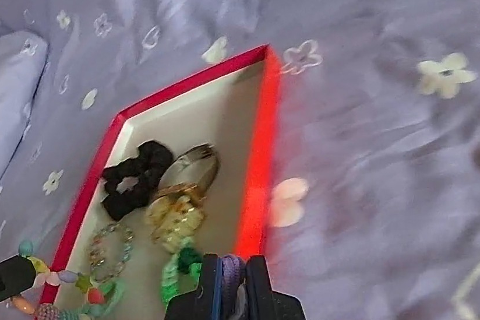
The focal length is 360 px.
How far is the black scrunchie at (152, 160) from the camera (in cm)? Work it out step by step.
True span ≈ 8.3 cm
Opposite edges: (102, 203), (172, 155)
Apparent span = sqrt((172 - 102)^2 + (203 - 155)^2) = 85 px
Distance = focal length * true span / apparent span = 360 * 8.3 / 85 = 35.2 cm
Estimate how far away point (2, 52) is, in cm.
68.8
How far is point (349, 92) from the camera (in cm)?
25.4
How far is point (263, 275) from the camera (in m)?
0.106
